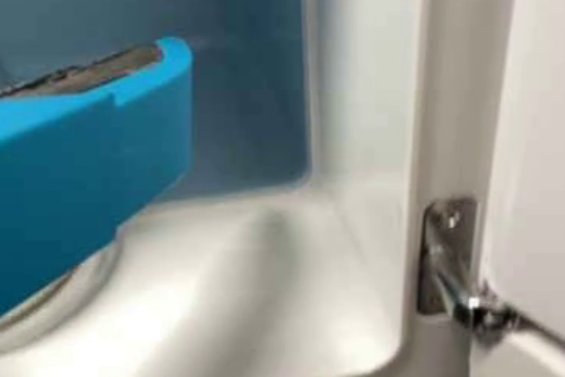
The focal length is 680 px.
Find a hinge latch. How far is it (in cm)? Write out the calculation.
Position in the image: (448, 285)
Edge pixels: (428, 206), (478, 336)
Size in the image = √((478 − 428)² + (336 − 206)²) = 139 px
Actual size ≈ 2.9 cm
Distance from the camera = focal length × actual size ÷ size in the image = 680 × 2.9 ÷ 139 = 14.2 cm
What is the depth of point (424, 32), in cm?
13.1
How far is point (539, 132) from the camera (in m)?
0.12
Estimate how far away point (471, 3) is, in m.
0.13
